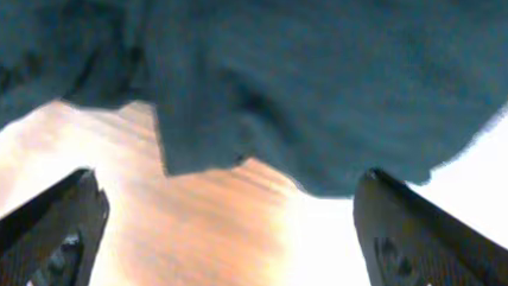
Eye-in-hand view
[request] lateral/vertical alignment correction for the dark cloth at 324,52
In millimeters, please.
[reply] 38 right / 21 up
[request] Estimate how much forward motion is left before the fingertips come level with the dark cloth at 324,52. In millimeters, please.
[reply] 73
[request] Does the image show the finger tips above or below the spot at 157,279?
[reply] above
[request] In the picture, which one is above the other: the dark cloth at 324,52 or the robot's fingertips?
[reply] the dark cloth at 324,52
